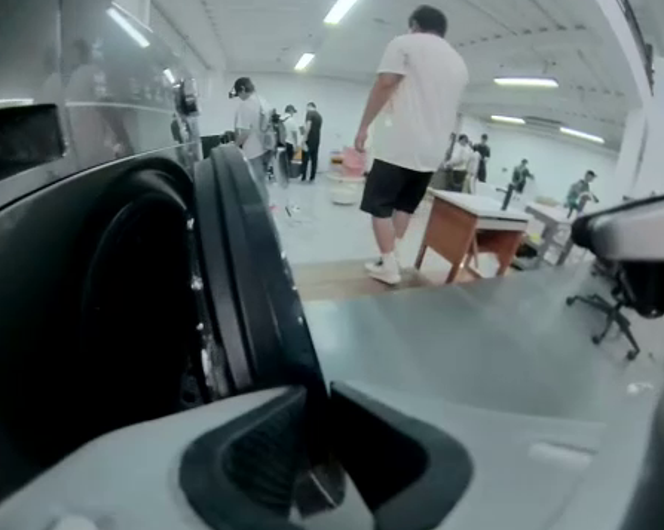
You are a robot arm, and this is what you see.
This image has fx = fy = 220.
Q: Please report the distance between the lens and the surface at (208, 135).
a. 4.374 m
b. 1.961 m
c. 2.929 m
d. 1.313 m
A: b. 1.961 m
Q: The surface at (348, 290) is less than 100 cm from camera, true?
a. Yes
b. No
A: b. No
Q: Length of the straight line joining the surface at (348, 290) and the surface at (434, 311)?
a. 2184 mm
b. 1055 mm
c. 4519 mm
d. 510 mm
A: d. 510 mm
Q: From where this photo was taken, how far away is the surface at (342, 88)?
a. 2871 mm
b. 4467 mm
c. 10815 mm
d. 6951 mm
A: b. 4467 mm
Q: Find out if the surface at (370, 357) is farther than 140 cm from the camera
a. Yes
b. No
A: b. No
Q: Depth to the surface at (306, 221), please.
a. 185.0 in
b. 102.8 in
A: b. 102.8 in
